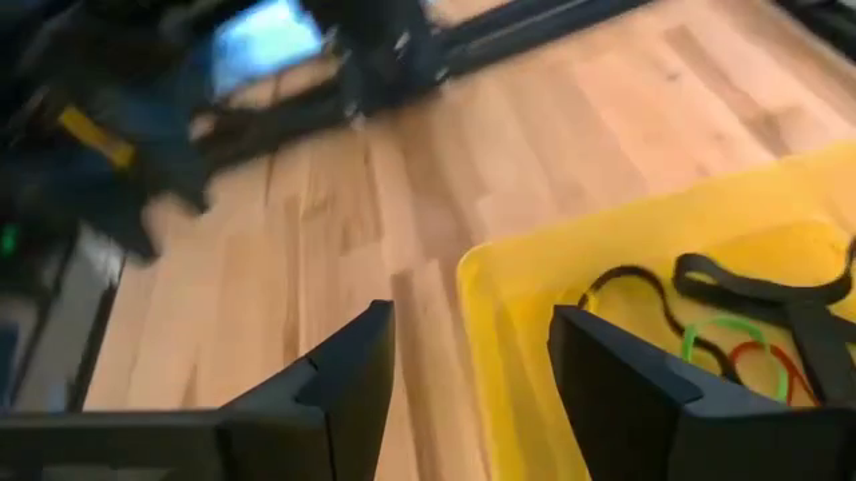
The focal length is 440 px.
In the photo, does the yellow bin at (768, 218) appear to the left of the hand?
Answer:
nope
What's the range from the camera to the yellow bin at (768, 218) (millimetres)? Digits only.
Answer:
289
